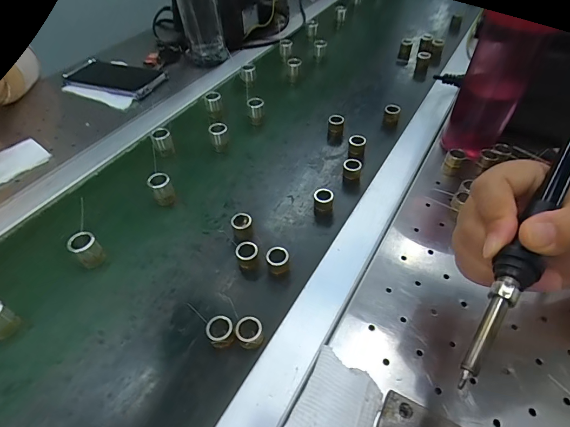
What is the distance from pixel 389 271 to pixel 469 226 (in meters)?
0.120

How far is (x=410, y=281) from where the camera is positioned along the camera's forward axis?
1.033ft

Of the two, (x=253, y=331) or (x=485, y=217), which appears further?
(x=253, y=331)

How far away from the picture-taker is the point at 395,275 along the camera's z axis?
32.0 centimetres

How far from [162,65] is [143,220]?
38.2 centimetres

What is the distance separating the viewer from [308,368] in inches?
10.31

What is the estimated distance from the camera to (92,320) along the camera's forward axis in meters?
0.302

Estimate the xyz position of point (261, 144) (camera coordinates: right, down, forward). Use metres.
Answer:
(-0.032, -0.094, 0.474)

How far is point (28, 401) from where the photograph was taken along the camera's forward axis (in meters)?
0.262

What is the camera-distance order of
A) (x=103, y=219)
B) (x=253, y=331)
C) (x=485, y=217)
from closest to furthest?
1. (x=485, y=217)
2. (x=253, y=331)
3. (x=103, y=219)

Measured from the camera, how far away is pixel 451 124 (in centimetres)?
46.1

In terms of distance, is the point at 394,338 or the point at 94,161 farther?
the point at 94,161

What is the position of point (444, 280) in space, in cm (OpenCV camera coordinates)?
(14.3, 6.0, 31.4)

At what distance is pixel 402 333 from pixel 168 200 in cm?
27.2

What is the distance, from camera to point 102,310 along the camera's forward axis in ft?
1.008

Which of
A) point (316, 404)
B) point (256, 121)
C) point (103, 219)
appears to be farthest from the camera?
point (256, 121)

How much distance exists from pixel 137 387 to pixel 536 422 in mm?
285

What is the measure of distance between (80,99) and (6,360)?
1.393 feet

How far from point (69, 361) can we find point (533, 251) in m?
0.332

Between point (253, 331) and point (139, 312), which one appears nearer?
point (253, 331)

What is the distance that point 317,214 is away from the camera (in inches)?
14.85

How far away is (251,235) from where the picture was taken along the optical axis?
0.355m

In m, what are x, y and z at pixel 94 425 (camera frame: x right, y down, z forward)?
(-0.135, 0.151, 0.249)
